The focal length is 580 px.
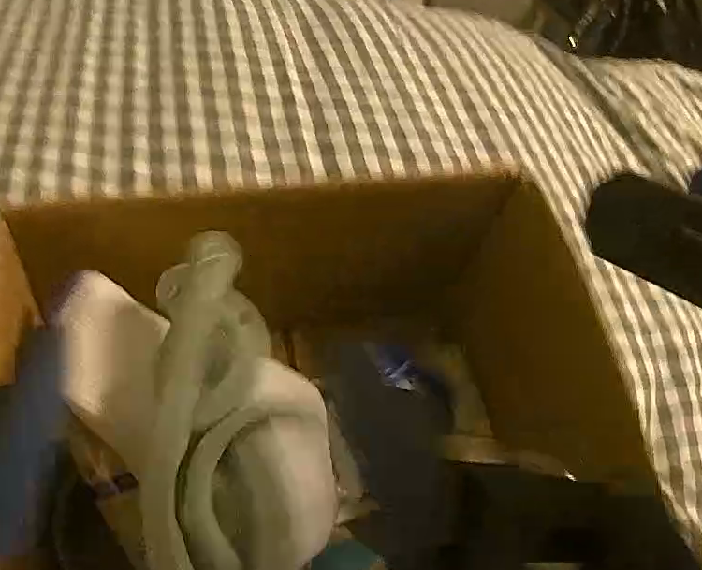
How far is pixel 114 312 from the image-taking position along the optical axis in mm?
182

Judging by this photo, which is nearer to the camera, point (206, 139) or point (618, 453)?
point (618, 453)

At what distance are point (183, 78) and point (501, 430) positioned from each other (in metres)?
0.30

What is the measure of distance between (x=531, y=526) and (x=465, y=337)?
0.23 metres

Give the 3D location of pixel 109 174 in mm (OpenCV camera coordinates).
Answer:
(-140, -63, 310)

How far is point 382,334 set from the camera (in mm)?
305

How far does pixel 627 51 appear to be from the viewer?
3.940 feet

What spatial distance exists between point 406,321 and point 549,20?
56.86 inches

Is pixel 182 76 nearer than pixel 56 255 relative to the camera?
No

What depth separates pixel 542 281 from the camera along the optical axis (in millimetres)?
243

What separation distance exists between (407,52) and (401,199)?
0.913ft

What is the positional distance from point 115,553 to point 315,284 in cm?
14.8

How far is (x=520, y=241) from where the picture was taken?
0.832 ft

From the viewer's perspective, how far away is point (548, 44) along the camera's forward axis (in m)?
0.59

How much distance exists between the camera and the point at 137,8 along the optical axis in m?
0.41

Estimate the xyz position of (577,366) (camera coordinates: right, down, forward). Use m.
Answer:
(0.094, 0.035, 0.223)

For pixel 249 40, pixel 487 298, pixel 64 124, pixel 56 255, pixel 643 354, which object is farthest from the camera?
pixel 249 40

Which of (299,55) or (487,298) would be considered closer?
(487,298)

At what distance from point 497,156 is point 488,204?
0.18 m

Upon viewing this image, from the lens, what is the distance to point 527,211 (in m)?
0.25

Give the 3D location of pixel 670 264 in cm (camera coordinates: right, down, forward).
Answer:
(6.5, -0.1, 10.3)

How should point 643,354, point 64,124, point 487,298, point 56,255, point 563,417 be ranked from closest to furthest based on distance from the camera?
1. point 56,255
2. point 563,417
3. point 487,298
4. point 64,124
5. point 643,354

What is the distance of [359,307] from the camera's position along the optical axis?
296mm
